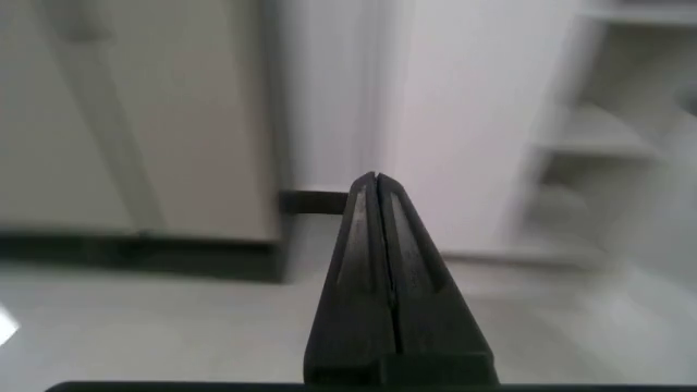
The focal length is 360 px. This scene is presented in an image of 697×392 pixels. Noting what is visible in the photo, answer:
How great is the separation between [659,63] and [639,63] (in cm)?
4.3

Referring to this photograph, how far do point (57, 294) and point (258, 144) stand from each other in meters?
0.600

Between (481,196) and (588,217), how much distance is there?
322 mm

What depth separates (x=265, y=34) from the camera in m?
0.552

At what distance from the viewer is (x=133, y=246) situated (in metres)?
0.828

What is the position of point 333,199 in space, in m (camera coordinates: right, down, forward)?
(-0.037, -0.003, 0.957)

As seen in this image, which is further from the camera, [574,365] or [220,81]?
[574,365]

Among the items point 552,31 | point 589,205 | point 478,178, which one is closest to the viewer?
point 552,31

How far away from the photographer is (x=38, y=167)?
2.005 feet

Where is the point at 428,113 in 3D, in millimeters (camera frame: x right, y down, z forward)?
(117, -126, 515)

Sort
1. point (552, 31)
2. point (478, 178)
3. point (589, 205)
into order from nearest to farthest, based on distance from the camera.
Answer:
point (552, 31)
point (478, 178)
point (589, 205)

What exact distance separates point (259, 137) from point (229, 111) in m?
0.061

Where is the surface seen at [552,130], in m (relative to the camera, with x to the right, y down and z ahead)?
(0.301, -0.104, 0.522)

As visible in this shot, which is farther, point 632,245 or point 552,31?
point 632,245

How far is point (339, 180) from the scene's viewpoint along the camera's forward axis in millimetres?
922

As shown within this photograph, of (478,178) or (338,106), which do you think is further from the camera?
(338,106)

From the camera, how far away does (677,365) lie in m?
0.674

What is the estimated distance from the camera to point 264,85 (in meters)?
0.567

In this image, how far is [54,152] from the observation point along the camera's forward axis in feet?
1.935

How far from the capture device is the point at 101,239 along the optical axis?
75.5 cm

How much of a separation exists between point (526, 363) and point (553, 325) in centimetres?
11.6

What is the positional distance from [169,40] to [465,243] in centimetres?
58.2

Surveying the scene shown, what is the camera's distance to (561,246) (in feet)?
2.290
